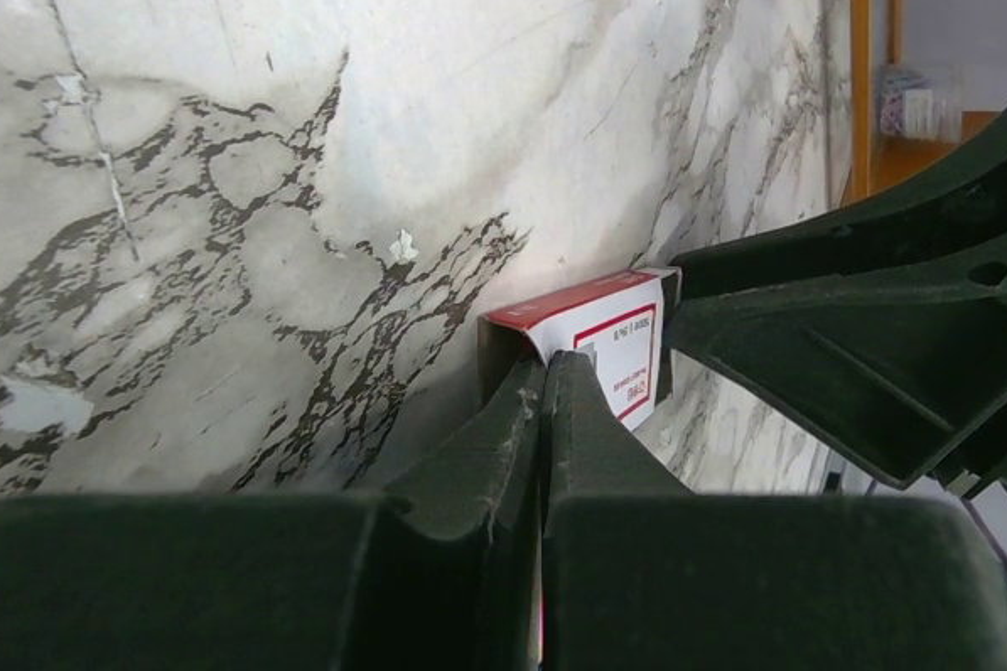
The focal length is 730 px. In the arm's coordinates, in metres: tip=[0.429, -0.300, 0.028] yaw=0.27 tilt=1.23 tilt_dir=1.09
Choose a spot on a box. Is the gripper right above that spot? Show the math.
Box: at (601, 317)
Going straight down, the gripper lands at: (513, 362)
Error right in the picture ≈ 0.019 m
Error up in the picture ≈ 0.007 m
Picture right, in the arm's axes = (cos(yaw), sin(yaw)) = (cos(0.27), sin(0.27)) = (0.964, 0.267)
Picture up, in the arm's axes = (-sin(yaw), cos(yaw)) = (-0.267, 0.964)
Move = error right * picture right + error up * picture up = 0.019 * (0.964, 0.267) + 0.007 * (-0.267, 0.964) = (0.016, 0.012) m
Target = tip + move = (0.429, -0.300) + (0.016, 0.012) = (0.445, -0.288) m
Distance to move = sqrt(0.016^2 + 0.012^2) = 0.02000 m
Lined up (within 0.02 m)? 0.02000 >= 0.02, so no
